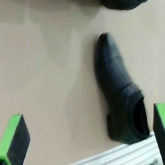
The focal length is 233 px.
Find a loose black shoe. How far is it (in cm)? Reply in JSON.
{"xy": [121, 96], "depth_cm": 50.2}
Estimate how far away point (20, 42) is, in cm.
43.7
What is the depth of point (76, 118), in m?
0.49
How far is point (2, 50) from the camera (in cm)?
40.9
